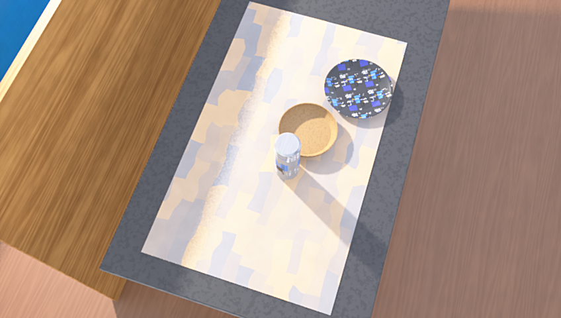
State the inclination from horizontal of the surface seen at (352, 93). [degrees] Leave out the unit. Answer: 0
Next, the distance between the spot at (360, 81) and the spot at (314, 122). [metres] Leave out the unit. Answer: 0.15
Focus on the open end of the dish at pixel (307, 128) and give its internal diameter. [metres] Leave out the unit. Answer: 0.13
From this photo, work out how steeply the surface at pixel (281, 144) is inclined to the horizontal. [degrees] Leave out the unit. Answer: 0
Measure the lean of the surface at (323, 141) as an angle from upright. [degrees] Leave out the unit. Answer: 90
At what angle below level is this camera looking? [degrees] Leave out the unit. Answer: 67
